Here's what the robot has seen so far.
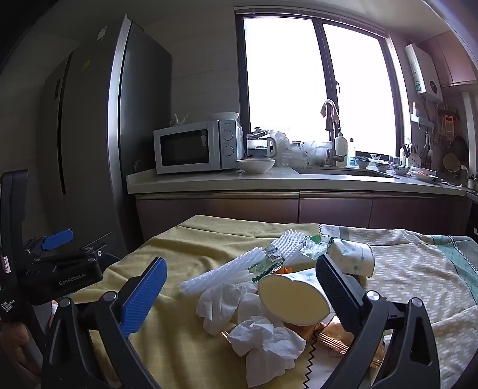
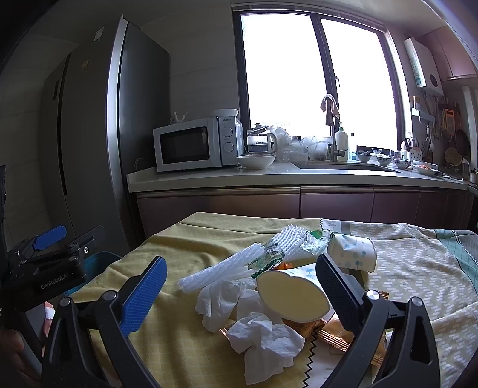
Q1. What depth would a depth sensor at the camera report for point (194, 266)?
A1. 11.9 inches

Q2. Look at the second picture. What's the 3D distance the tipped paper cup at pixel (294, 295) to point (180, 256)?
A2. 9.6 inches

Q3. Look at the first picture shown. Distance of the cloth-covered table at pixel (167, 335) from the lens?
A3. 6.6 inches

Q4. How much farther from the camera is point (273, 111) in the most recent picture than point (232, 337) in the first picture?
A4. 40.6 inches

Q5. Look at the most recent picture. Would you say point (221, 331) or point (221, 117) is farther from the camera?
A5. point (221, 117)

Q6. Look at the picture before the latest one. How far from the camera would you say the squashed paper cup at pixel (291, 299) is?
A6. 6.5 inches

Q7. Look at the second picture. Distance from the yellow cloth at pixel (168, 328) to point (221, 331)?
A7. 2.9 inches

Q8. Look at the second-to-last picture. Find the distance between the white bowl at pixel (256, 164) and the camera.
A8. 31.4 inches

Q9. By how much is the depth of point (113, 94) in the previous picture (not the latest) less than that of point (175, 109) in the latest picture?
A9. 22.2 inches

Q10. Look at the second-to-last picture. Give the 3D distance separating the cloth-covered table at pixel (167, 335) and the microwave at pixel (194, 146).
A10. 32.8 inches

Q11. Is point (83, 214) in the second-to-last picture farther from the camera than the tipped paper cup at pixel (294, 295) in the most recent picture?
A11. yep

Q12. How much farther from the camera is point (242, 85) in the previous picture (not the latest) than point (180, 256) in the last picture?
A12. 30.9 inches

